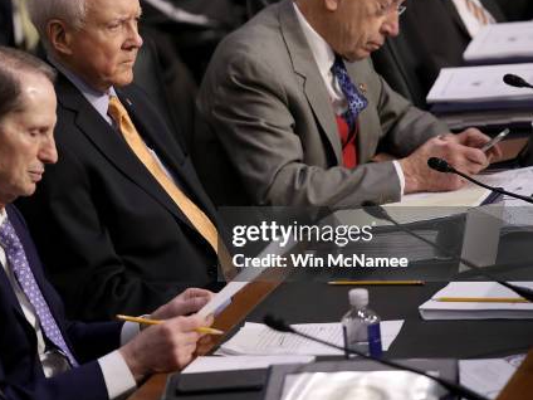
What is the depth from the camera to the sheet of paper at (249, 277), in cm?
571.9
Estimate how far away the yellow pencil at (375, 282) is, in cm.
570.7
